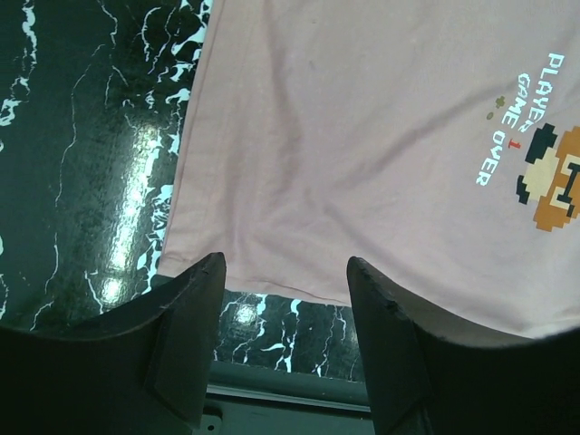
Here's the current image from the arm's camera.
How far does pixel [95, 30] lie from the point of view of this shot?
10.2 inches

Figure out whether pixel [503, 47] or pixel [69, 42] is nearer the camera.
pixel [69, 42]

Pixel [452, 104] is how far from the camera?
12.7 inches

Judge whether pixel [483, 136] lies more than 9 inches away from the camera. Reply YES or NO.
YES

Depth to pixel [87, 309], please.
12.1 inches

How far is pixel [275, 335] from where the picture was taken?
13.7 inches

